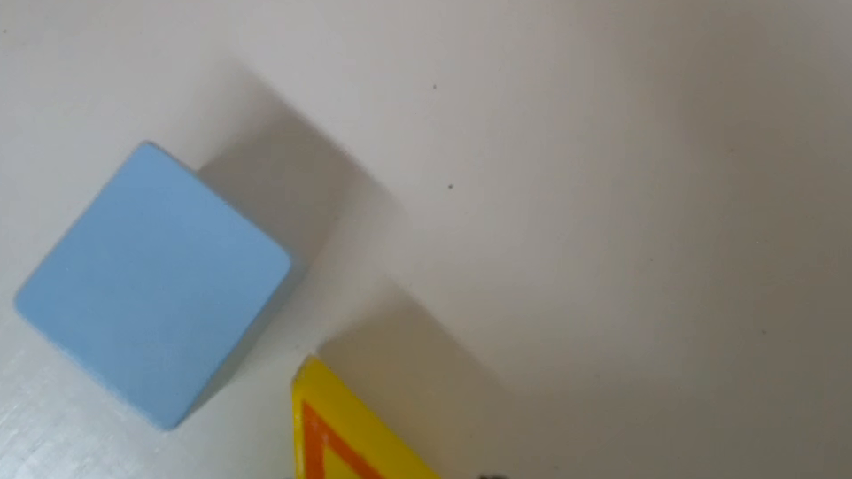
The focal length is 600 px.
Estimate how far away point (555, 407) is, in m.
0.120
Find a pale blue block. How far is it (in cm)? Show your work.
Pixel: (149, 295)
Endpoints: (77, 220), (239, 354)
Size in pixels = sqrt((239 - 77)^2 + (354 - 220)^2) = 210 px
Real size ≈ 3.2 cm
Depth = focal length * real size / size in pixels = 600 * 3.2 / 210 = 9.1 cm
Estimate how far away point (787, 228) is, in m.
0.132
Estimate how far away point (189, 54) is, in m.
0.120
